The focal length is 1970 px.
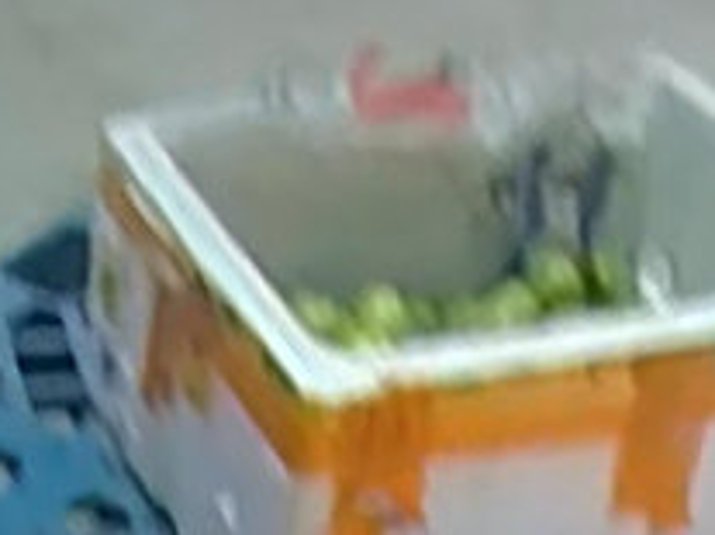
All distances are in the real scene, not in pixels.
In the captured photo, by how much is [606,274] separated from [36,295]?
575 millimetres

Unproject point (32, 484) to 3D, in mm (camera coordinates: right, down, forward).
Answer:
(-304, 205, 1837)

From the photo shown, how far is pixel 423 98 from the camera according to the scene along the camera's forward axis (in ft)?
6.188

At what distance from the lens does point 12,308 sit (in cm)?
199.5

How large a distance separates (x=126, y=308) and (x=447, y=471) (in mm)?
418

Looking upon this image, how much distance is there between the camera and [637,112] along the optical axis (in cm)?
194.5

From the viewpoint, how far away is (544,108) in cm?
194.1

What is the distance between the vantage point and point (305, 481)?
4.940 feet

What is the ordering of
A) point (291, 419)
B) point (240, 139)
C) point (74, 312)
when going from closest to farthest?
point (291, 419)
point (240, 139)
point (74, 312)

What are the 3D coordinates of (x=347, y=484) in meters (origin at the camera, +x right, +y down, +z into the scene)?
(-0.008, 0.163, 1.492)

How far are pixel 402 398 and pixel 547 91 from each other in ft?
1.790

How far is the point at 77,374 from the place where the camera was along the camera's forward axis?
1.935 metres

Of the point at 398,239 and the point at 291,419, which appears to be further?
the point at 398,239

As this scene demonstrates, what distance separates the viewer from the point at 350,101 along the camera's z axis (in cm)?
184.0

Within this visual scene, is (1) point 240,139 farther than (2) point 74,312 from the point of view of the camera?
No

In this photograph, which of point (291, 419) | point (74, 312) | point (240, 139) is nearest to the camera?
point (291, 419)

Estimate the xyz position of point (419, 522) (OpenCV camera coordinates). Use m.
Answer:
(0.047, 0.197, 1.534)

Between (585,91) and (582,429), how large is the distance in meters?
0.476

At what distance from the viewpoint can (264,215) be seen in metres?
1.841

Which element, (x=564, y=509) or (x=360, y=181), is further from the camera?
(x=360, y=181)

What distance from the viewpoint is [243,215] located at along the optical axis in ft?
6.020

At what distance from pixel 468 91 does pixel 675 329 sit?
420 millimetres
